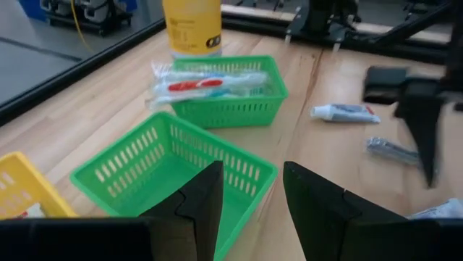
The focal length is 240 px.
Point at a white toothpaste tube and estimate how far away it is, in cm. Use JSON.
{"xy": [331, 112], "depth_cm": 32.8}
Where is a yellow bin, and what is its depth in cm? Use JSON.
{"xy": [26, 189], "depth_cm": 23.4}
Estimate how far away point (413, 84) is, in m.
0.201
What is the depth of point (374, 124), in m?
0.335
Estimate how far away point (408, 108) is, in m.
0.204
